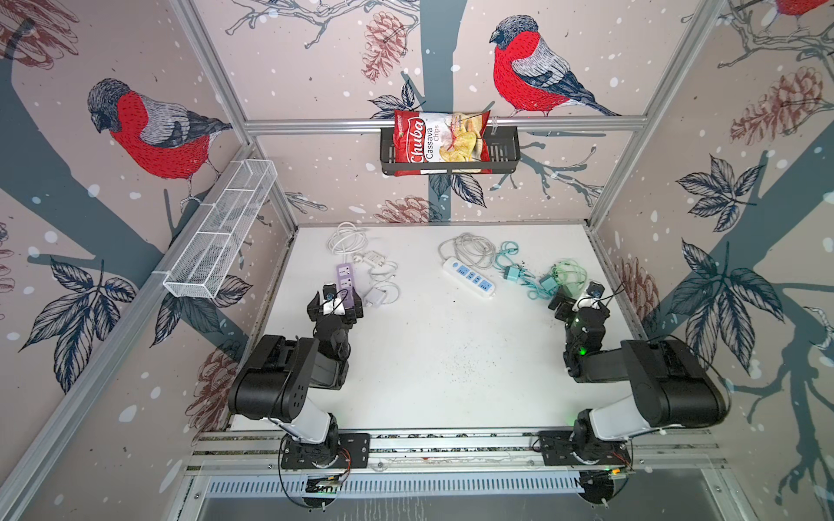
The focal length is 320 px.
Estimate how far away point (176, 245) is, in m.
0.695
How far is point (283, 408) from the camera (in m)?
0.447
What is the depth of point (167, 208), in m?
0.703
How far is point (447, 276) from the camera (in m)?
1.088
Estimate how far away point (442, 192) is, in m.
1.196
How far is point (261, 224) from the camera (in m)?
1.093
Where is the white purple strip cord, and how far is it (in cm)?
(351, 240), 119.1 cm
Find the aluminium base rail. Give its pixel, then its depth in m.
(226, 466), 0.736 m
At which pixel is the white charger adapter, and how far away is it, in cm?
(374, 256), 111.1 cm
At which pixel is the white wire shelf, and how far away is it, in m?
(202, 265), 0.721 m
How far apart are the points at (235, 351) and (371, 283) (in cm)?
44.0
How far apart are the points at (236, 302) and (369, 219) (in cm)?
55.2
